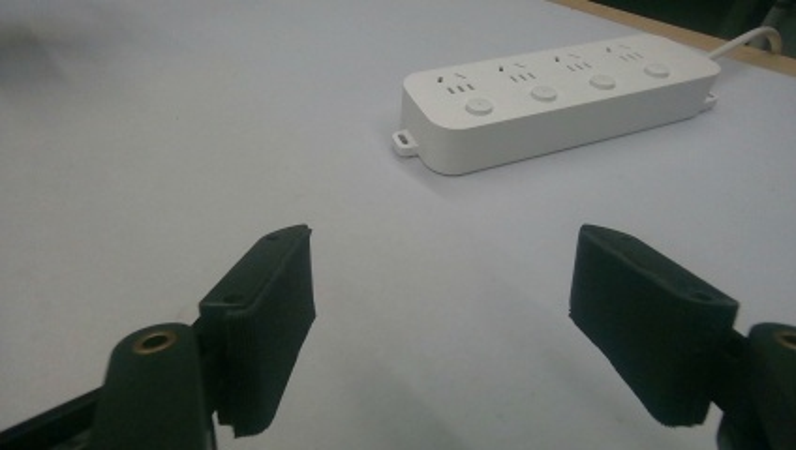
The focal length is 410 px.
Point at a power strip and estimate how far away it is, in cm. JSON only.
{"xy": [496, 111], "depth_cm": 22.1}
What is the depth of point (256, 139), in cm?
25.4
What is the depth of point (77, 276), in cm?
18.0
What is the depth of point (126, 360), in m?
0.059
